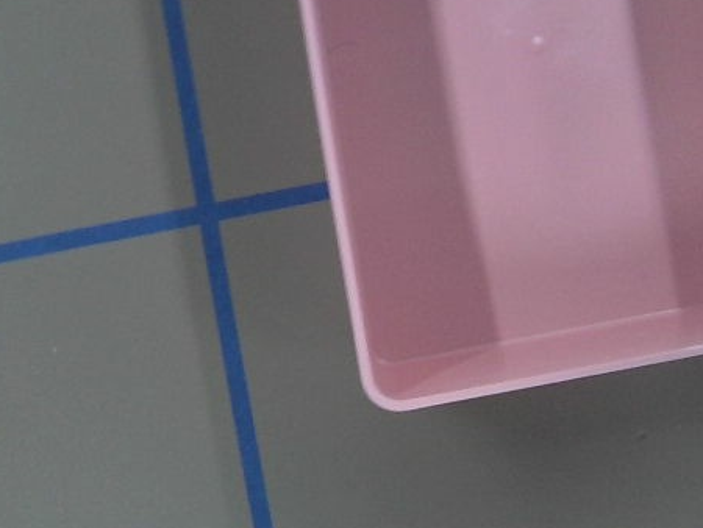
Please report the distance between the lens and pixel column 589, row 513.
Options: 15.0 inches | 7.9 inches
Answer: 15.0 inches
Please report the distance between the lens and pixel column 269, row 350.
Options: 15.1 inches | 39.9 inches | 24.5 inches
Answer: 15.1 inches
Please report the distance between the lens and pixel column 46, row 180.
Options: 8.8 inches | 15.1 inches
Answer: 15.1 inches
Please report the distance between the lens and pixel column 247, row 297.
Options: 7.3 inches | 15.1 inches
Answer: 15.1 inches
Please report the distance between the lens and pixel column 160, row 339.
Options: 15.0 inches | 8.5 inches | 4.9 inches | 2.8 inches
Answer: 15.0 inches
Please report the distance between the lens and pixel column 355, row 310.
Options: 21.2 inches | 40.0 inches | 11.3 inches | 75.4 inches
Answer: 11.3 inches
